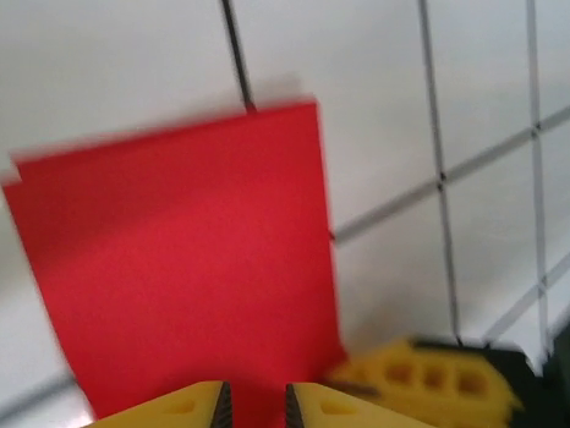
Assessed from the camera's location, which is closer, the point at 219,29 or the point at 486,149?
the point at 219,29

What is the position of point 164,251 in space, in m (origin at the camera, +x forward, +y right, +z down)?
(0.135, -0.034, 0.011)

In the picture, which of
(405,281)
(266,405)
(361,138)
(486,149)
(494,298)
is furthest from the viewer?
(494,298)

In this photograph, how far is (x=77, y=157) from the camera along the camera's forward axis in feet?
0.385

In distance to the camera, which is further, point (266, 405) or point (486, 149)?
point (486, 149)

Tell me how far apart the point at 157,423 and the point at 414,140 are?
170 millimetres

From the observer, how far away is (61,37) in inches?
4.44

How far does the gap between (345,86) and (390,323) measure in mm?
102

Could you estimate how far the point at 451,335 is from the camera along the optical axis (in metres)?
0.247

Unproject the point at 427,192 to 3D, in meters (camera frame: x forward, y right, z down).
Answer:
(0.220, 0.063, -0.009)

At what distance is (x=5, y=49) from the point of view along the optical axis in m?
0.105

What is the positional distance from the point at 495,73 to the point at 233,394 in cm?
20.2

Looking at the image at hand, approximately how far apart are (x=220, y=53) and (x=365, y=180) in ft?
0.255

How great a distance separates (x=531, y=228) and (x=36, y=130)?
0.278 metres

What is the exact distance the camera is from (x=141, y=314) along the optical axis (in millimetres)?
132

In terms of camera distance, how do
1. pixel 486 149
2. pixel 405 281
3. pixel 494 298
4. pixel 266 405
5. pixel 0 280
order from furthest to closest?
pixel 494 298
pixel 486 149
pixel 405 281
pixel 266 405
pixel 0 280

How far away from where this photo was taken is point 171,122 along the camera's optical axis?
134 millimetres

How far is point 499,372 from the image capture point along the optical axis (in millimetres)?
164

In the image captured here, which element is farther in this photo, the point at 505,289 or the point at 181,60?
the point at 505,289

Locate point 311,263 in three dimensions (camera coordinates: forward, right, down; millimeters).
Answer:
(174, 9, 18)

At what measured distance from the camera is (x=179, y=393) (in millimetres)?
81

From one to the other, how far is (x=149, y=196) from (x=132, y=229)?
0.033 ft

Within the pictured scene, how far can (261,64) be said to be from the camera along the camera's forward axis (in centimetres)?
15.3
